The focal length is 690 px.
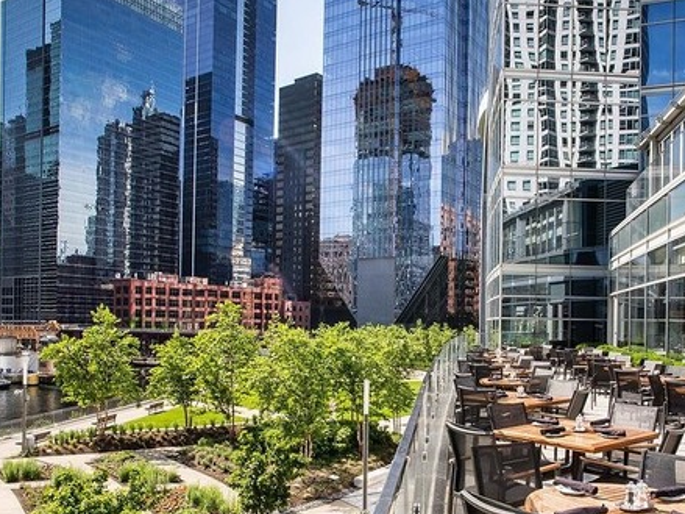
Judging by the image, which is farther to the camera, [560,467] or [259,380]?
[259,380]

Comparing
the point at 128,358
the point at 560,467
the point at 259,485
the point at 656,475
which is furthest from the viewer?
the point at 128,358

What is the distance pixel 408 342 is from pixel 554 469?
36471 millimetres

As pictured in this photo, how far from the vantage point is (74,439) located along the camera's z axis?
3830 centimetres

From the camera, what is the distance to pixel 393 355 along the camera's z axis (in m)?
34.6

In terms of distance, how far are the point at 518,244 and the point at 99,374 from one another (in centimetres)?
2494

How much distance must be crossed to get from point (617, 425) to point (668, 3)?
88.7 feet

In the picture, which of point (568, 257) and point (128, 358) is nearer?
point (568, 257)

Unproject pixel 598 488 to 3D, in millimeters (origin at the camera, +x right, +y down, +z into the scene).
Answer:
(1827, 1649, 4747)

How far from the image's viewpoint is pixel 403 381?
113 ft

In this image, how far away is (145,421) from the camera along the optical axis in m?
45.2

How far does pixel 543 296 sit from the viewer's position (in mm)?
33793

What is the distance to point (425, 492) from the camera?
4952 mm

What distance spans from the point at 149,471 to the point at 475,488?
71.7 feet

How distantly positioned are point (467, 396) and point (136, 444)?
3165cm

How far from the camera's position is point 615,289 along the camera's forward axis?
31.3m

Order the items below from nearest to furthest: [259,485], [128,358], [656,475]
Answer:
[656,475], [259,485], [128,358]

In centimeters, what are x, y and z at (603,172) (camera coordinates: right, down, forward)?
(1301, -420, 3331)

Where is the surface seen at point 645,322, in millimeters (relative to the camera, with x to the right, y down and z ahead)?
(11520, 2495, 25220)

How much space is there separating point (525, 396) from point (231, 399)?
2964 centimetres

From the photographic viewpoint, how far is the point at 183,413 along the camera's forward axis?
48420 millimetres

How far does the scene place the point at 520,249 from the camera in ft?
115

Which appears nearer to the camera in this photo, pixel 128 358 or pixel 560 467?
pixel 560 467
